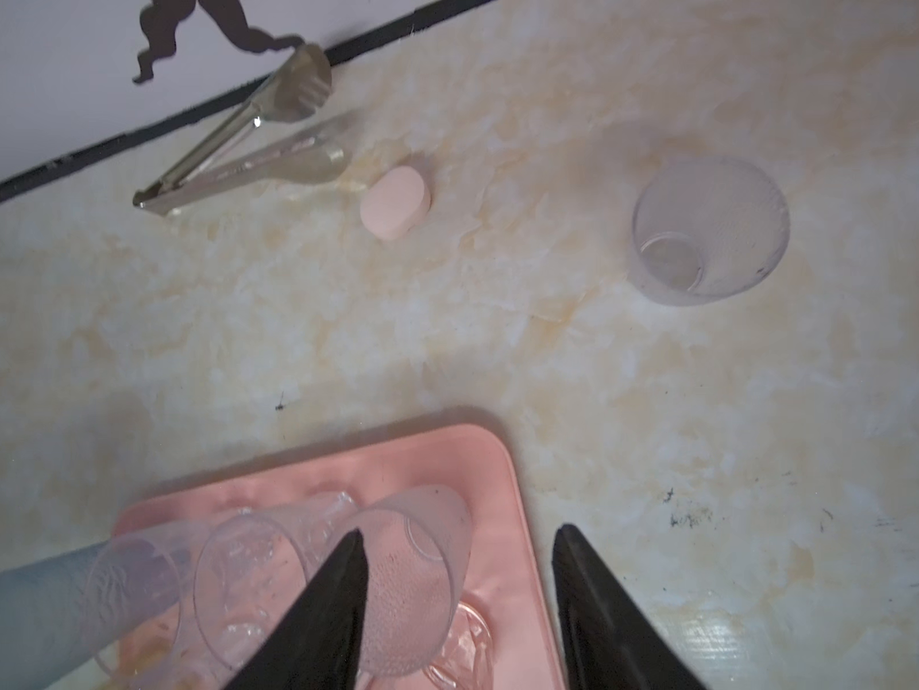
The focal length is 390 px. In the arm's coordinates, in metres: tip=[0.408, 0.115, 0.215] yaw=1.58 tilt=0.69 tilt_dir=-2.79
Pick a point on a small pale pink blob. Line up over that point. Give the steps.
Small pale pink blob: at (396, 203)
Spot straight below the gripper: (530, 449)
Gap right in the image ≈ -0.095 m
Gap up in the image ≈ 0.179 m
Image right, in the arm's axes = (cos(yaw), sin(yaw)) = (cos(1.58), sin(1.58)) = (-0.009, 1.000)
Image up, in the arm's axes = (-sin(yaw), cos(yaw)) = (-1.000, -0.009)
Move = gap right · image right + gap up · image up = -0.095 · (-0.009, 1.000) + 0.179 · (-1.000, -0.009) = (-0.178, -0.097) m
New position = tip + move = (0.408, 0.115) + (-0.178, -0.097) = (0.230, 0.018) m
Length of the move = √((-0.178)² + (-0.097)²) = 0.203 m
Lined up to begin with (within 0.02 m)? 0.203 ≥ 0.02, so no
